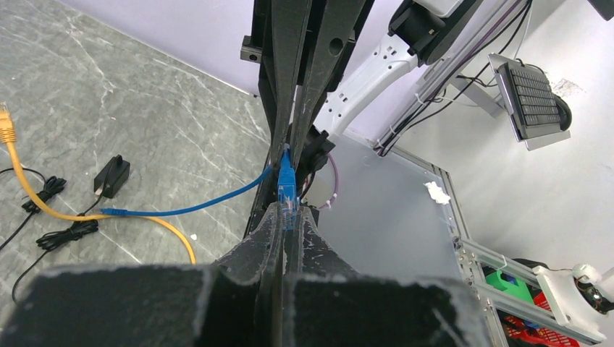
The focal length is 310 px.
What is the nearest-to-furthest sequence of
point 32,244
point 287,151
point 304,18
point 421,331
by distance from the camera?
point 421,331 < point 304,18 < point 287,151 < point 32,244

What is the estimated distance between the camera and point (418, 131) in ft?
3.535

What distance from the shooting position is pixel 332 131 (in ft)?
1.731

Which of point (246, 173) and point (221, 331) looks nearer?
point (221, 331)

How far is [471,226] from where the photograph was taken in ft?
4.715

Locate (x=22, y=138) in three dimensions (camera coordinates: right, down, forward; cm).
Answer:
(-40.9, -5.4, 44.6)

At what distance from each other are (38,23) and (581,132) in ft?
5.044

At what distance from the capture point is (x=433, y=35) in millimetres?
464

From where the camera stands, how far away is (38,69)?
53.4 centimetres

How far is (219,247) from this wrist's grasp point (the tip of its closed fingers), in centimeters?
36.9

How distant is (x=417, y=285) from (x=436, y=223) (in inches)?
33.34

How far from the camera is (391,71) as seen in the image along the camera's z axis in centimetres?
48.8

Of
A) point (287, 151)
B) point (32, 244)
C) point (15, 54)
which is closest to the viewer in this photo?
point (287, 151)

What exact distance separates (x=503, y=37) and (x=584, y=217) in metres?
1.161

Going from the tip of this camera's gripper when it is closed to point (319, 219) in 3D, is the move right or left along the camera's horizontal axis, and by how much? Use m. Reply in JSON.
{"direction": "right", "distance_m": 0.033}

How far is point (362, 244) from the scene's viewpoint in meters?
0.628

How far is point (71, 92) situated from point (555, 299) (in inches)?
43.70

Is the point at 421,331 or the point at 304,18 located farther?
the point at 304,18

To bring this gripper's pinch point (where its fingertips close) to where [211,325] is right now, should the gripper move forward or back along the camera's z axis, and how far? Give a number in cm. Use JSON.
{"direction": "back", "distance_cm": 11.3}

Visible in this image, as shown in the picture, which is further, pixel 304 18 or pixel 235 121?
pixel 235 121

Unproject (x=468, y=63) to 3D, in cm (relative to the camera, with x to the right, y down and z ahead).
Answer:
(36.3, -25.2, 69.5)

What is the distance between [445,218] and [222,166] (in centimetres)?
60.5

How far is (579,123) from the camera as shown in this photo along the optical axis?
102.9cm

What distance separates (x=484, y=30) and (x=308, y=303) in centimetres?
78.4

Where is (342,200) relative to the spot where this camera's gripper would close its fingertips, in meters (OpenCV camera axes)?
(0.086, 0.038, 0.536)

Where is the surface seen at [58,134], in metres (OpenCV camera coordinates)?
(-0.382, -0.064, 0.476)

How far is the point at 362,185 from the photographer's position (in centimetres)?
75.7
